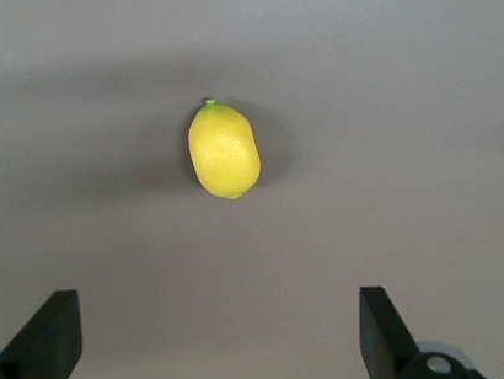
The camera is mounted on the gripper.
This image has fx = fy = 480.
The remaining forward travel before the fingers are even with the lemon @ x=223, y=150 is 25.3 cm.
